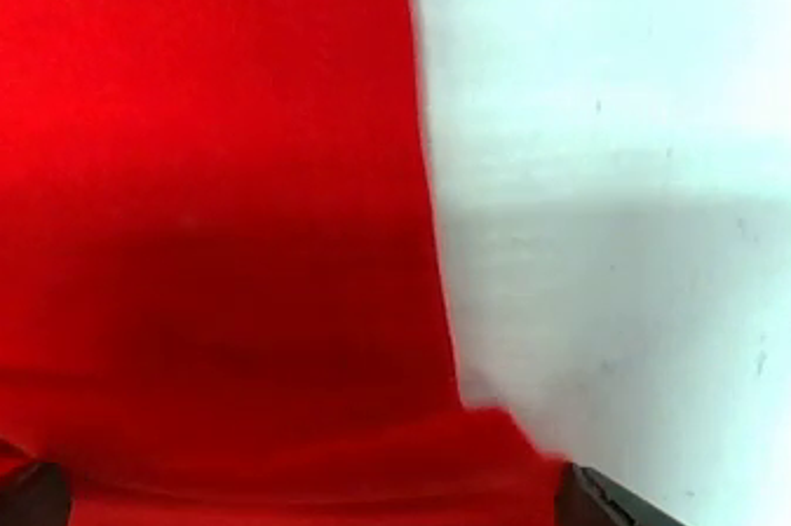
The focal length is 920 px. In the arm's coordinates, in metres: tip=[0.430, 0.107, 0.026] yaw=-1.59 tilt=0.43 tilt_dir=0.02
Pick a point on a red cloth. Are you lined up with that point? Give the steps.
Red cloth: at (10, 123)
Where the gripper would land: (310, 470)
Gap right in the picture ≈ -0.041 m
Gap up in the picture ≈ 0.057 m
Picture right, in the arm's axes = (cos(yaw), sin(yaw)) = (cos(-1.59), sin(-1.59)) = (-0.019, -1.000)
Picture up, in the arm's axes = (-sin(yaw), cos(yaw)) = (1.000, -0.019)
Move = gap right * picture right + gap up * picture up = -0.041 * (-0.019, -1.000) + 0.057 * (1.000, -0.019) = (0.058, 0.040) m
Target = tip + move = (0.430, 0.107) + (0.058, 0.040) = (0.488, 0.147) m
Length of the move = sqrt(0.058^2 + 0.040^2) = 0.070 m
Lined up (within 0.02 m)? 0.070 >= 0.02, so no
